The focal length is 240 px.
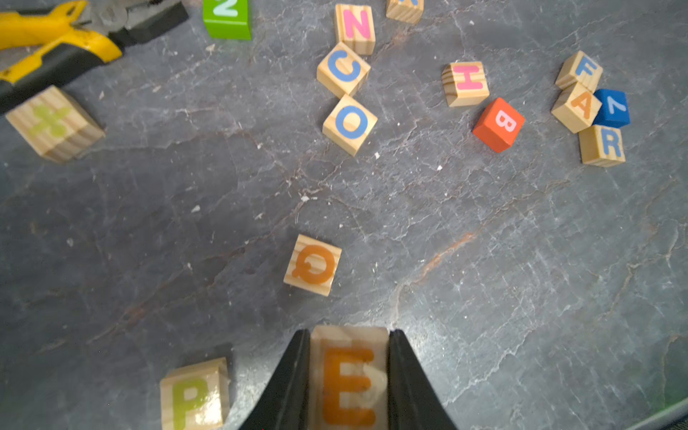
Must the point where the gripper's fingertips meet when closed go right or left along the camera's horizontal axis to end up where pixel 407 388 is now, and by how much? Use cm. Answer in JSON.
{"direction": "right", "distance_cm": 1.7}

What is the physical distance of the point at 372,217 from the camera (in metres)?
0.18

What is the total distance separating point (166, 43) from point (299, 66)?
9.5 cm

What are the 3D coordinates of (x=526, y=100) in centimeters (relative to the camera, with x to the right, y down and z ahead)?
(16.7, -9.4, 22.3)

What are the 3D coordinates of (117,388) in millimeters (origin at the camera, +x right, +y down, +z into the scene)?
(-132, 97, 138)

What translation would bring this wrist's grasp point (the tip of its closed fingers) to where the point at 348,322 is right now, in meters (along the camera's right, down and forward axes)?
(0.001, 0.022, 0.070)

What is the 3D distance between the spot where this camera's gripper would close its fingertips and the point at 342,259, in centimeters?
7.7

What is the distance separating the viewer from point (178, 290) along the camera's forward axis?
15.0cm

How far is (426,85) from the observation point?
20.6 cm

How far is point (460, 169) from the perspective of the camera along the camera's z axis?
19.9cm

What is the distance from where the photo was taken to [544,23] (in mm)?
242

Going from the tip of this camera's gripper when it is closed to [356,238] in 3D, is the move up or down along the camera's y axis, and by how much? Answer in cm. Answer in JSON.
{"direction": "up", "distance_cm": 3.1}

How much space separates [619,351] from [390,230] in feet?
0.71

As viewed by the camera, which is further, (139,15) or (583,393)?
(583,393)

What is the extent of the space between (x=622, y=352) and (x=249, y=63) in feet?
1.22

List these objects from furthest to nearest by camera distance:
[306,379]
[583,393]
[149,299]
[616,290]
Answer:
[616,290]
[583,393]
[149,299]
[306,379]

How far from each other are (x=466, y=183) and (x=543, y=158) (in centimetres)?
8.3

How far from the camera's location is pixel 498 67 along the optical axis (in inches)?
8.77

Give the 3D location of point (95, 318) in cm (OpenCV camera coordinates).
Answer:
(-14.8, 6.0, 14.1)

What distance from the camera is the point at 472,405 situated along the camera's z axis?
0.17m

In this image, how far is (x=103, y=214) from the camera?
150mm

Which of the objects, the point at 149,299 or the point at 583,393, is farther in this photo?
the point at 583,393

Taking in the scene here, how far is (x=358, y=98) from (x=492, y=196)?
0.13 meters

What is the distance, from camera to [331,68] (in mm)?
177

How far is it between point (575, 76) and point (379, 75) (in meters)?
0.18

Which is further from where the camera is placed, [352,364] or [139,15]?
[139,15]

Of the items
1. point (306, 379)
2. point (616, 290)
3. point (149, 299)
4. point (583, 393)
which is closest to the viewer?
point (306, 379)
